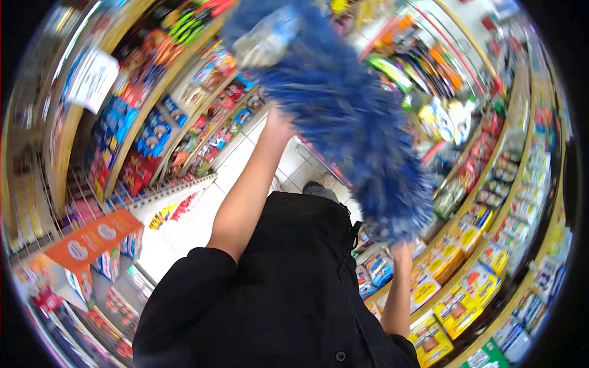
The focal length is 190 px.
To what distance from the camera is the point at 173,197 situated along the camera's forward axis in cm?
75.2

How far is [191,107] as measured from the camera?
55.5 centimetres

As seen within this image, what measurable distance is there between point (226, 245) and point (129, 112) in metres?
0.416

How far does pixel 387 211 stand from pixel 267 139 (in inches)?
9.08

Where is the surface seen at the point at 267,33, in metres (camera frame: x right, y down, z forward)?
(-0.019, -0.133, 0.127)

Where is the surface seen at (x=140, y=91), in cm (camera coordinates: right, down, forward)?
(-35.8, -22.6, 31.3)

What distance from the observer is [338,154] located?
21.1 cm

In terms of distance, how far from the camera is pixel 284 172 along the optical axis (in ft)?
4.110

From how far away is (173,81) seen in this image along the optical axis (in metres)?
0.577

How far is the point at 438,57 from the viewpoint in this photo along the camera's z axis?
0.318 m

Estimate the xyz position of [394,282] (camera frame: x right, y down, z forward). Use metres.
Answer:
(0.236, 0.217, 0.331)

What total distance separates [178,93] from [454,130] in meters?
0.921

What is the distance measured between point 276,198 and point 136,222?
400mm

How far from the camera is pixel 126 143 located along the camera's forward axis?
36.8 cm

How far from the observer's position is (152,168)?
571 mm

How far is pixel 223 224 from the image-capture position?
0.312m
